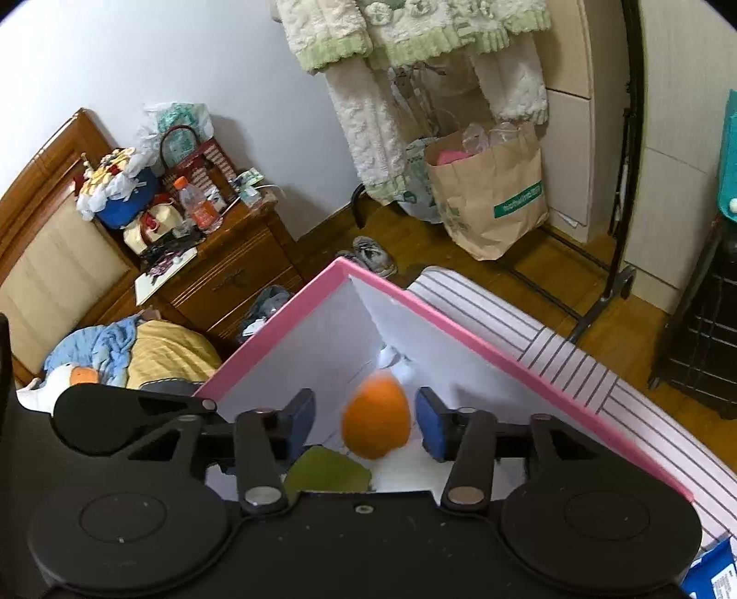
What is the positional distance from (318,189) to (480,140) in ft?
2.321

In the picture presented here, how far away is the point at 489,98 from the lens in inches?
29.07

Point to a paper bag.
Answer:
[488, 193]

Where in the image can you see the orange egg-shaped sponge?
(375, 422)

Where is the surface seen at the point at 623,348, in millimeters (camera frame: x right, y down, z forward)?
(731, 79, 760)

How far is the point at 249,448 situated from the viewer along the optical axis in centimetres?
7.4

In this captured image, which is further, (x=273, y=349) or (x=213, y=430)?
(x=273, y=349)

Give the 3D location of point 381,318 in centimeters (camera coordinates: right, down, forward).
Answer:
(1.1, -0.1, 21.2)

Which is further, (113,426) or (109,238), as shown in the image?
(109,238)

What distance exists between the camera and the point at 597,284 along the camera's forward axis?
0.914 meters

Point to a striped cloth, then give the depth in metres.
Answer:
[566, 359], 0.215 metres

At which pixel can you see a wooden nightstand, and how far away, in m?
[221, 272], 0.869 m

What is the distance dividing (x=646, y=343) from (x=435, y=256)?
2.571 ft

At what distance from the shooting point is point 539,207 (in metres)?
0.853

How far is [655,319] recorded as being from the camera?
2.475ft

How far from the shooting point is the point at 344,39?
1.382 ft

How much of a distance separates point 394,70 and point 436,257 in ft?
2.260

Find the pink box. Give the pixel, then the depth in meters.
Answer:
[506,359], 0.122 meters

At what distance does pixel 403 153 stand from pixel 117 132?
894mm

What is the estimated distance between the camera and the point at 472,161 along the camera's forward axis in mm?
728

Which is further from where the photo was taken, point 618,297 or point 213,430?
point 618,297

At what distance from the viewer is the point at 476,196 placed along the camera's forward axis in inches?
30.97
